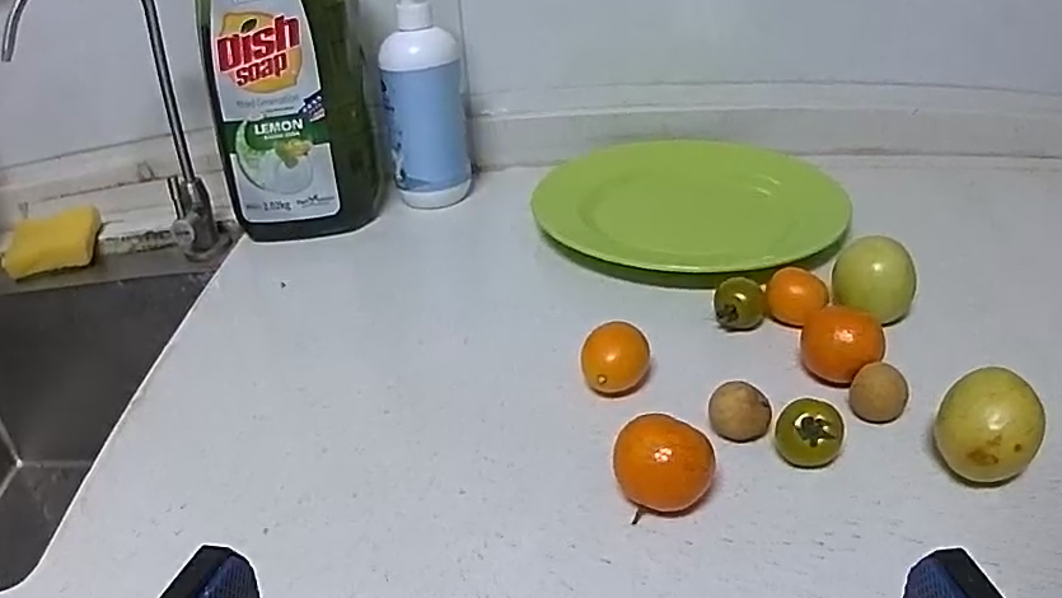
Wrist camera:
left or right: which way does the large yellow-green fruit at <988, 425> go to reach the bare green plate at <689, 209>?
Left.
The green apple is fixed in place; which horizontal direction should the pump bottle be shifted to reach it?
Right.
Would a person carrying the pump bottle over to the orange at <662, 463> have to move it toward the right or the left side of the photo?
Right.
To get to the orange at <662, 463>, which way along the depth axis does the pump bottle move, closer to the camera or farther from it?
Closer.
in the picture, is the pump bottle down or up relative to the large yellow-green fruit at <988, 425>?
Up.
